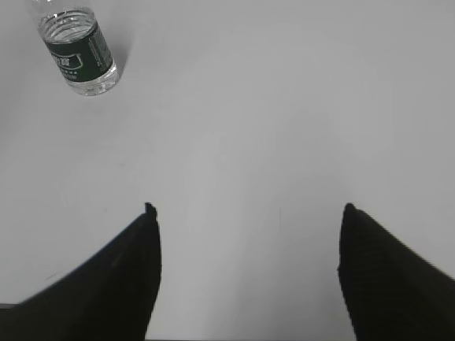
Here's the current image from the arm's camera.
How far must the end effector travel sideways and vertically to aim directly at the bottle at (x=79, y=50)?
left 6.7 inches, up 0.2 inches
Along the approach direction, how far must the gripper still advance to reach the bottle at (x=79, y=50)?
12.5 inches
